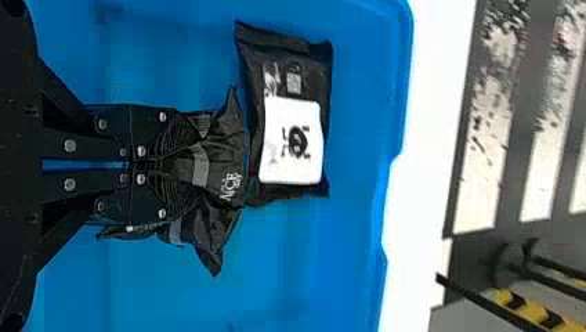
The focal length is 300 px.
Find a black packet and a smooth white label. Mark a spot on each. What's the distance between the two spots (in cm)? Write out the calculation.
Black packet: at (288, 64), depth: about 22.4 cm
Smooth white label: at (292, 159), depth: about 23.1 cm
Difference across the image: about 7.2 cm
Depth difference = 23.1 - 22.4 = 0.7 cm
Distance = sqrt(difference across the image^2 + depth difference^2) = sqrt(7.2^2 + 0.7^2) = 7.2 cm
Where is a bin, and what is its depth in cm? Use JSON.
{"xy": [133, 51], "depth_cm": 20.1}
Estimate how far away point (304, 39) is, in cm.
23.9
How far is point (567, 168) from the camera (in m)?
2.22
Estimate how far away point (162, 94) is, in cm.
21.3
